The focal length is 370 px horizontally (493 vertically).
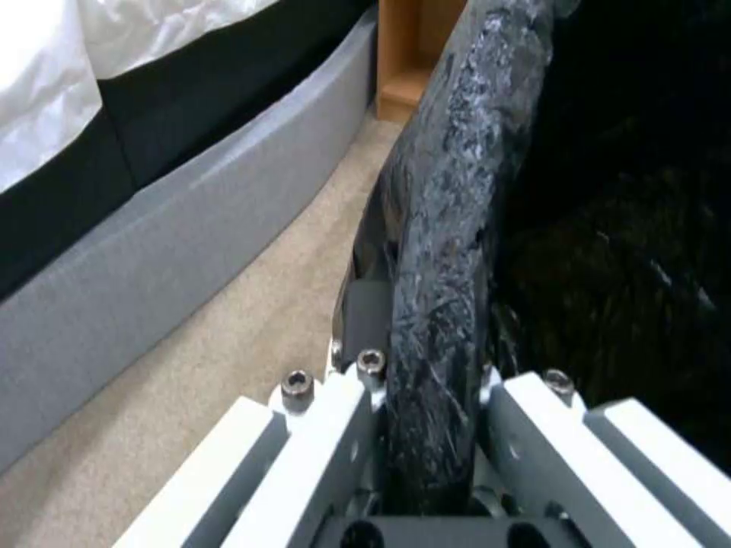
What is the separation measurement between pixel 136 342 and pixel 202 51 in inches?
13.60

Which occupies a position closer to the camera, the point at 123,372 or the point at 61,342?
the point at 61,342

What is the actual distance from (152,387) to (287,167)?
0.370m

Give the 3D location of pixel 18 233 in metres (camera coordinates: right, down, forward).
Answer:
(-0.380, -0.031, 0.402)

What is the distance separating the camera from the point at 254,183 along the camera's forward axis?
2.158 feet

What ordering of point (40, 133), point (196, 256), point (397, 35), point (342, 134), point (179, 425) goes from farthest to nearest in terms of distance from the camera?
point (397, 35) → point (342, 134) → point (196, 256) → point (179, 425) → point (40, 133)

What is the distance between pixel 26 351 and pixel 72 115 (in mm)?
241

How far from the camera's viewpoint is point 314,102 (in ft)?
2.467

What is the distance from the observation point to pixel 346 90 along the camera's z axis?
875mm

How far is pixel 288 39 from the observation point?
28.06 inches

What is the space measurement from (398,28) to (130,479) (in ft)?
3.155

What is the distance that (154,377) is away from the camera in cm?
55.6

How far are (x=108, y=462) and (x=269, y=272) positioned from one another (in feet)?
1.074

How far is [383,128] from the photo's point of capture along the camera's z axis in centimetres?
101.5

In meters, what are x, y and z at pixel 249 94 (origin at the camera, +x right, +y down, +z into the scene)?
(-0.205, -0.237, 0.660)

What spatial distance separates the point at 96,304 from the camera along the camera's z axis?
490 millimetres

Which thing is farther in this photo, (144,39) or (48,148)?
(144,39)

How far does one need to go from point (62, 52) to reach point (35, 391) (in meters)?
0.332

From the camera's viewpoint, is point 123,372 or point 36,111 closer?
point 36,111

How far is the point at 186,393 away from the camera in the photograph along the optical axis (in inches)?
21.37

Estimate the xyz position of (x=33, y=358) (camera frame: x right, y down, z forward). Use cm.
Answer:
(-40.8, 8.1, 45.1)

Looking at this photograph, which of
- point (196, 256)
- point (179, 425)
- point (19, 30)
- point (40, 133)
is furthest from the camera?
point (196, 256)

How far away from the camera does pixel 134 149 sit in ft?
1.643
